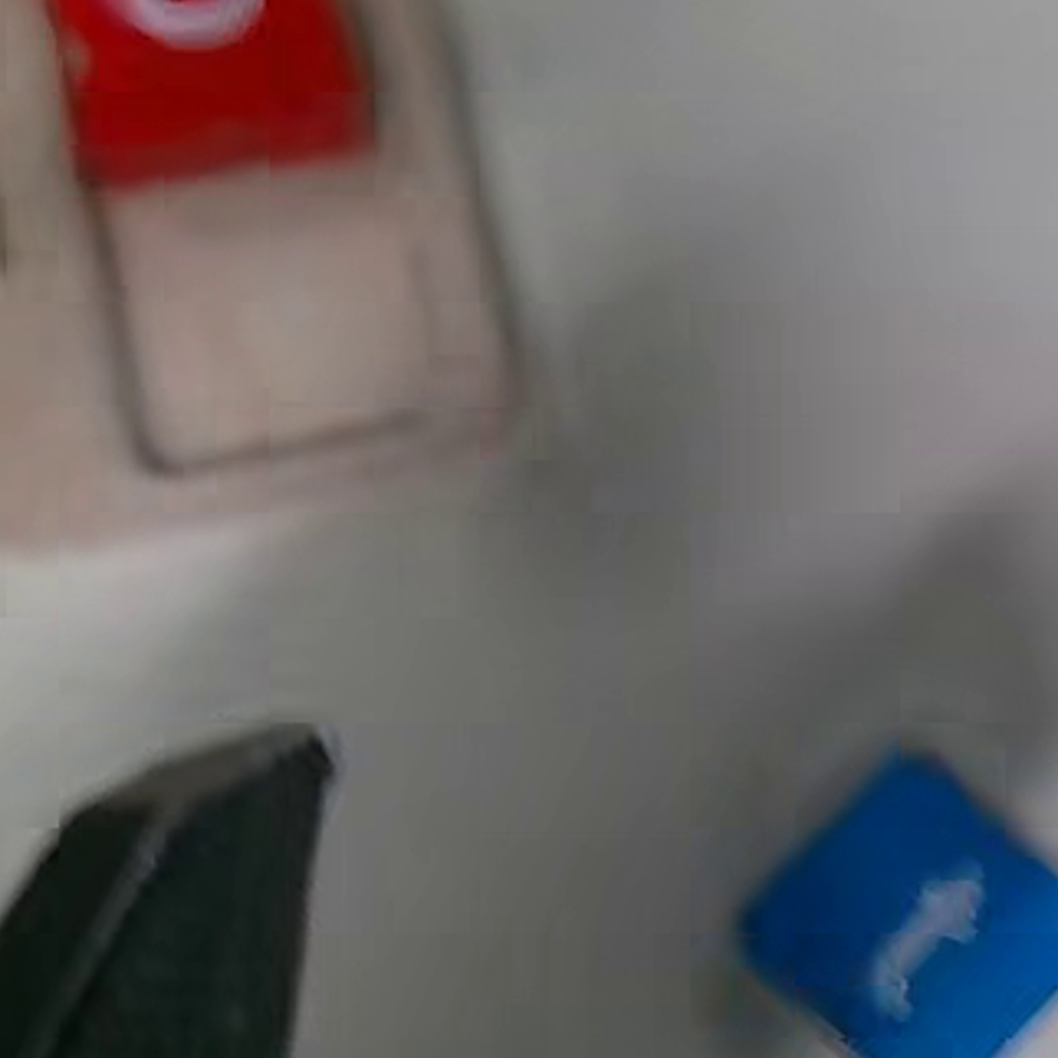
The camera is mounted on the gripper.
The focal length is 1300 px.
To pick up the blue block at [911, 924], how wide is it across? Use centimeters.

3.2

